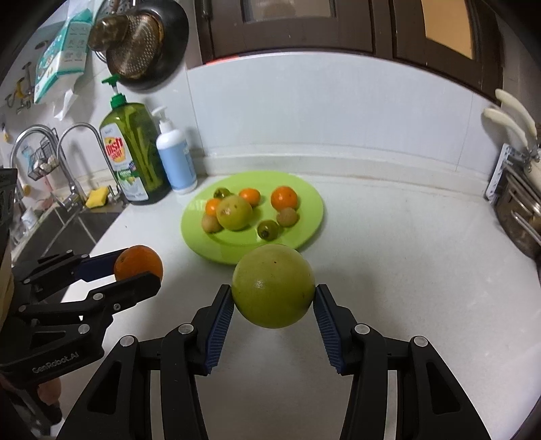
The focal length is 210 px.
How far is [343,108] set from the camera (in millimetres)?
317

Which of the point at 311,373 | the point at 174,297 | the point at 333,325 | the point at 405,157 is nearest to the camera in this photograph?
the point at 333,325

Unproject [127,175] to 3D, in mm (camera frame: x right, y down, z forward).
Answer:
(-295, -115, 336)

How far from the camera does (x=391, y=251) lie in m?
0.254

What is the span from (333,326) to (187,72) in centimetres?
45.8

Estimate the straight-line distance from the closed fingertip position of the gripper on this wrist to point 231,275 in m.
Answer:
0.134

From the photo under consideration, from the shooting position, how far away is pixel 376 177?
0.384m

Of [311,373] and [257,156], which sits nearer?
[311,373]

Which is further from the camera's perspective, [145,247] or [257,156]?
[257,156]

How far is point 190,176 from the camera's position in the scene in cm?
38.6

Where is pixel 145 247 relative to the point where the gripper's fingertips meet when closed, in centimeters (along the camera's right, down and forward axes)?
(-9.8, -2.5, 0.8)

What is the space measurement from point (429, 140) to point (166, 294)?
21.14 inches

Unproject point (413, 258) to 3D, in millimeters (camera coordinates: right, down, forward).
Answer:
(194, 36, 239)

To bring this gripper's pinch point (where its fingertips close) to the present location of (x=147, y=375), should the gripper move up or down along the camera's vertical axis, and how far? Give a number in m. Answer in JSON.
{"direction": "down", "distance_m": 0.021}

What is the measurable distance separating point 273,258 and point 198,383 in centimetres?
16.1

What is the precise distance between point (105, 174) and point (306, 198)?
2.083 feet

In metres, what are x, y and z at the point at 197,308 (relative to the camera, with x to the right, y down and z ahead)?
(-0.087, 0.087, 0.219)

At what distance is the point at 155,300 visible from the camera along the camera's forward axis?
22.7 centimetres

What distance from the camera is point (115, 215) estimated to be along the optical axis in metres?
0.431

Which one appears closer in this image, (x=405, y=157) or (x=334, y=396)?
(x=334, y=396)

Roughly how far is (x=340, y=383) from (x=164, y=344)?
16.5 centimetres

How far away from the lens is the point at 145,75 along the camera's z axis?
268mm

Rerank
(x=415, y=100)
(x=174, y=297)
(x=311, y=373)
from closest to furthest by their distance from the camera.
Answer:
(x=311, y=373) → (x=174, y=297) → (x=415, y=100)

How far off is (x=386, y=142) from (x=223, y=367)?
0.447 m

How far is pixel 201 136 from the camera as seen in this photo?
400 mm

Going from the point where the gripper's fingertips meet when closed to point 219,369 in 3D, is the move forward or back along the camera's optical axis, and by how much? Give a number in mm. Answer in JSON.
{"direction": "forward", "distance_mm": 38}

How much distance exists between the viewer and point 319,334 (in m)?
0.189
